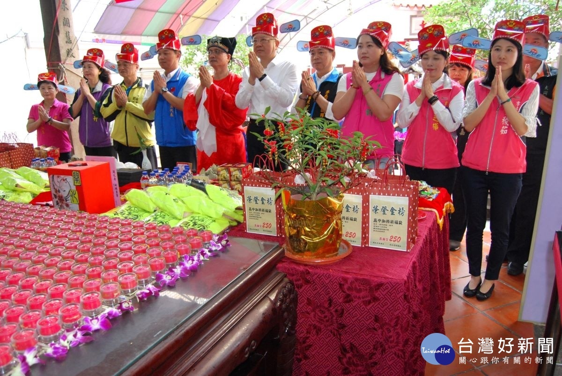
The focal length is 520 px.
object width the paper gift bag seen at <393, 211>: 0.20 m.
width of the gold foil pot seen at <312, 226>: 0.23 m.
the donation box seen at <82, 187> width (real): 0.32 m.
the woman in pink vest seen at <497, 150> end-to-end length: 1.63 m.
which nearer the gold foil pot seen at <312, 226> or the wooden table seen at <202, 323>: The wooden table.
